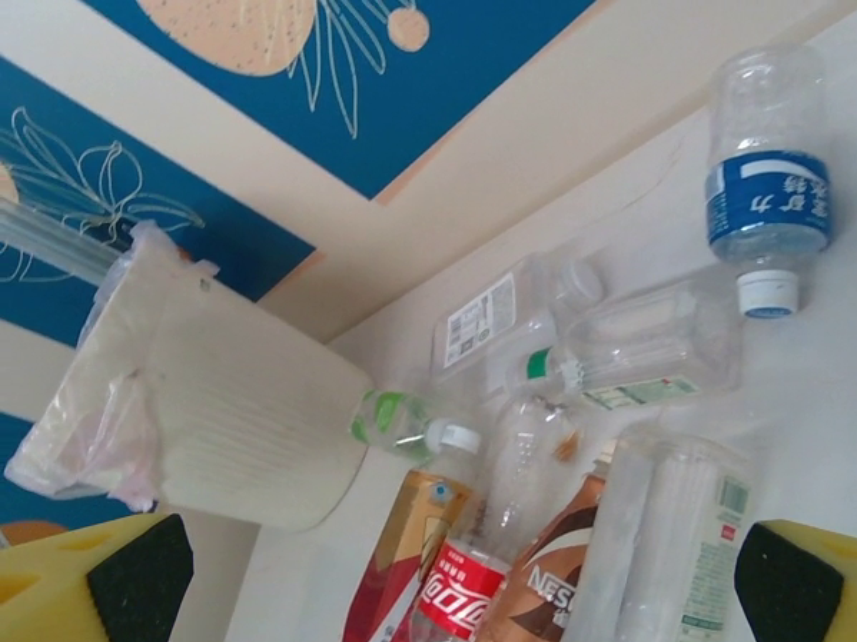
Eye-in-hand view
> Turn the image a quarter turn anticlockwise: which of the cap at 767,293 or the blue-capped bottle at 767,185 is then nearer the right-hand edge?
the cap
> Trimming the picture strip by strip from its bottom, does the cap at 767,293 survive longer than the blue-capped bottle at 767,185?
no
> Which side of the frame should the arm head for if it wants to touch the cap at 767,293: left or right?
right
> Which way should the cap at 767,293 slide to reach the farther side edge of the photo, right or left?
left
